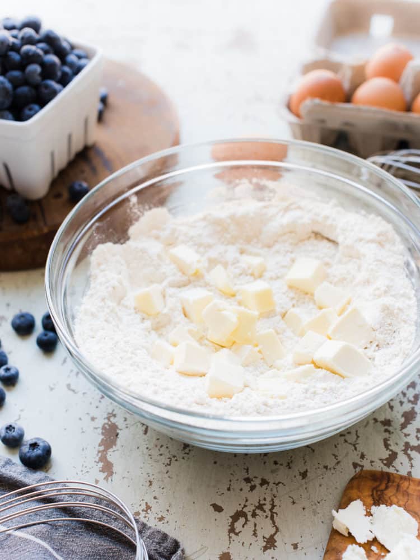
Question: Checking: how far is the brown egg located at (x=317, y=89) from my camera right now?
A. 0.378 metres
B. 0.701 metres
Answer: B. 0.701 metres

